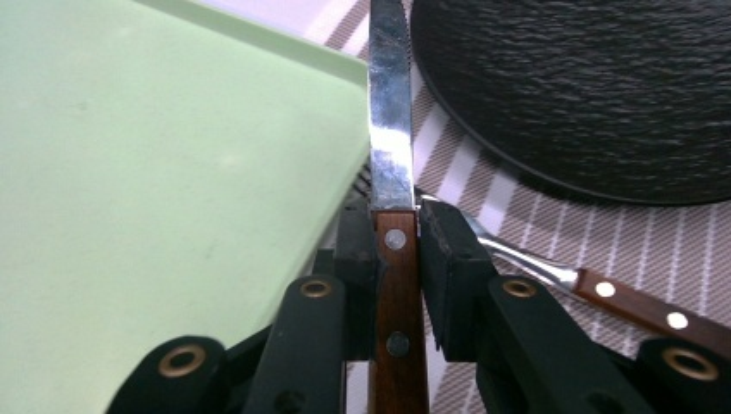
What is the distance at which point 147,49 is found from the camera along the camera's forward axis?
233 millimetres

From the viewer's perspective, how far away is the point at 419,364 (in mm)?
80

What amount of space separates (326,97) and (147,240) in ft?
0.384

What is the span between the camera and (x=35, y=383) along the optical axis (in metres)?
0.152

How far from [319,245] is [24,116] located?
0.630 feet

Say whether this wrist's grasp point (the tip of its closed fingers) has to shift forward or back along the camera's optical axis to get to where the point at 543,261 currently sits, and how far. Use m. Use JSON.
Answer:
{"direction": "forward", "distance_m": 0.054}

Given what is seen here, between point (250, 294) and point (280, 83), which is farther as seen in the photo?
point (280, 83)

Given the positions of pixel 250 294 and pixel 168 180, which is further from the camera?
pixel 168 180

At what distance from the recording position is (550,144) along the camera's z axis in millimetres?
179

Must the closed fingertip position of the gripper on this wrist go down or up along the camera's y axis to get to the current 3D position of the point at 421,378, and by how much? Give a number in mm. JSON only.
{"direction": "down", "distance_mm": 30}

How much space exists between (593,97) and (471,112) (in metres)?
0.073

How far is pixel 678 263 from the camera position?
167 mm

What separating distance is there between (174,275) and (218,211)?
0.035 m

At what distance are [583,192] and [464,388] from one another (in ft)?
0.315

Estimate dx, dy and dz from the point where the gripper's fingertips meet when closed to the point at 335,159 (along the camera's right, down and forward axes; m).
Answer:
(-0.024, -0.030, 0.078)

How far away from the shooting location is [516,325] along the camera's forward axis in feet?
0.192

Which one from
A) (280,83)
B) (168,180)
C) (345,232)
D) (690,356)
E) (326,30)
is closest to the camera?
(690,356)

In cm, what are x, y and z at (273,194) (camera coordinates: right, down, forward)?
(-4.5, -0.6, 18.5)

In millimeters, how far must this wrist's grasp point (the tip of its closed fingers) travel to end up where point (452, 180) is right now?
86

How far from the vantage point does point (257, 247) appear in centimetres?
17.3

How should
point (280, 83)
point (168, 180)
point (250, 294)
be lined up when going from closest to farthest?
point (250, 294)
point (168, 180)
point (280, 83)

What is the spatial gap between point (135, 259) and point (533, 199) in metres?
0.191

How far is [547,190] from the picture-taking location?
0.184m

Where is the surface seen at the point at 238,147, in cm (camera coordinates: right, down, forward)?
(-6.7, -3.1, 19.7)

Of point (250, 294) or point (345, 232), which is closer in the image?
point (345, 232)

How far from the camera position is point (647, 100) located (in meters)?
0.194

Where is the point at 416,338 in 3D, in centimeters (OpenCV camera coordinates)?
(1.1, 2.9, 8.2)
